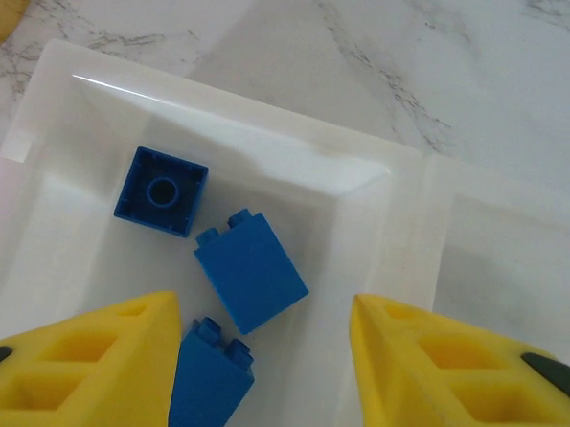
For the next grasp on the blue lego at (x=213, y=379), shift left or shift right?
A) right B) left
B) left

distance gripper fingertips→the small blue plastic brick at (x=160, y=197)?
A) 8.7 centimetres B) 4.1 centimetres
A) 8.7 centimetres

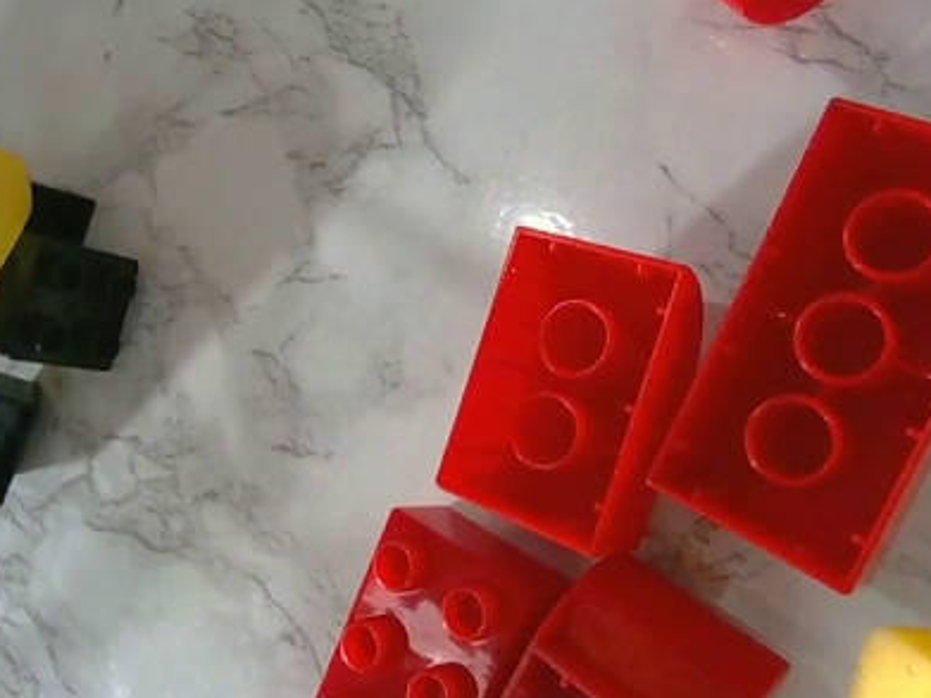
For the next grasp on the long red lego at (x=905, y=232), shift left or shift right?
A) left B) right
B) right

